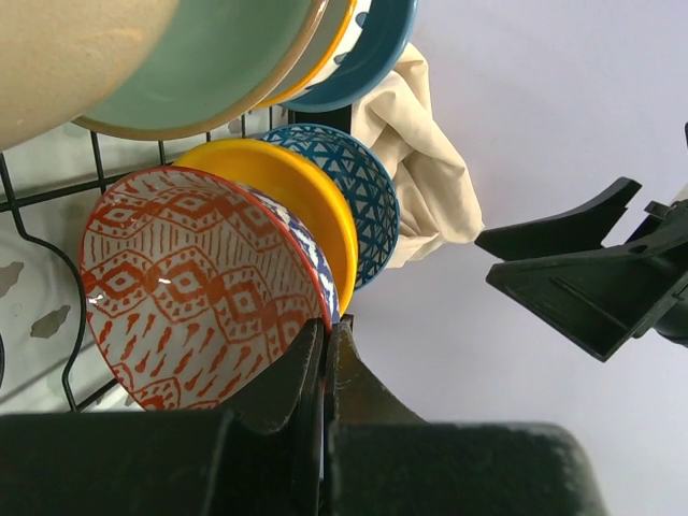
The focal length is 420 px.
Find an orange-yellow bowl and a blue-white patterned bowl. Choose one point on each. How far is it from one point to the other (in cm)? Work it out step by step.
Orange-yellow bowl: at (261, 166), depth ≈ 19.1 cm
Blue-white patterned bowl: at (361, 177), depth ≈ 26.0 cm
Difference in the image plane ≈ 4.8 cm
Depth difference = 26.0 - 19.1 = 6.9 cm
Distance = sqrt(difference in the image plane^2 + depth difference^2) = sqrt(4.8^2 + 6.9^2) = 8.4 cm
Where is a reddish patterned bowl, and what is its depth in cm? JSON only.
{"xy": [201, 284], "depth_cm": 17.9}
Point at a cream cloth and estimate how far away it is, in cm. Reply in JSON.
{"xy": [392, 120], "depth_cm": 35.7}
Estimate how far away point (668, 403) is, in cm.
53.9
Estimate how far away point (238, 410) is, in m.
0.075
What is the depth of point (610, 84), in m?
0.462
